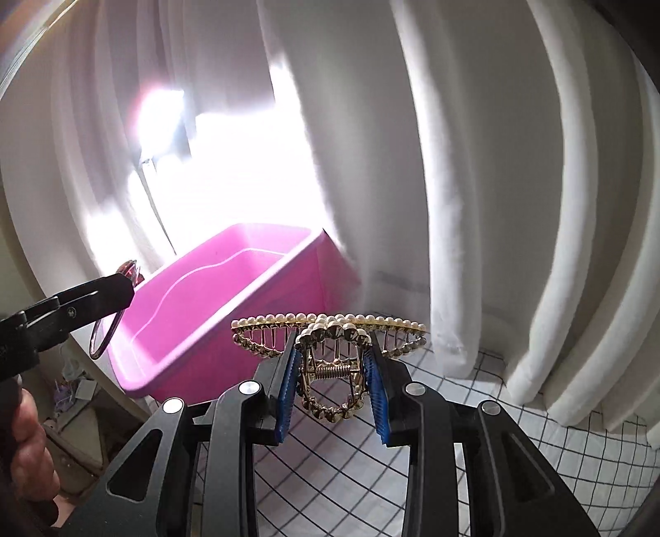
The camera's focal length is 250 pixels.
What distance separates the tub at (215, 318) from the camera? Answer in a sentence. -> The range from the camera to the tub at (215, 318) is 0.237 metres.
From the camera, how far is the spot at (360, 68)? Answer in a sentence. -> The camera is separated from the spot at (360, 68) by 0.211 metres.
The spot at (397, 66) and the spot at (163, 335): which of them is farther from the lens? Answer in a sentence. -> Between the spot at (163, 335) and the spot at (397, 66), the one that lies farther from the camera is the spot at (163, 335).
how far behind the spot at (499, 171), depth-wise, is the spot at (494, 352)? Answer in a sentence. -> Compared with the spot at (499, 171), the spot at (494, 352) is farther from the lens by 0.122 metres.
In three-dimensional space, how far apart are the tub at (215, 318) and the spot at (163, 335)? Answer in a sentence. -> The direct distance between the tub at (215, 318) and the spot at (163, 335) works out to 0.250 metres.
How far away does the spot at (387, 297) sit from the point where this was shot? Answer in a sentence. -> In camera coordinates, the spot at (387, 297) has a depth of 0.432 metres.
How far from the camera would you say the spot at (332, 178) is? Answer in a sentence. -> Looking through the camera, the spot at (332, 178) is about 0.295 metres away.
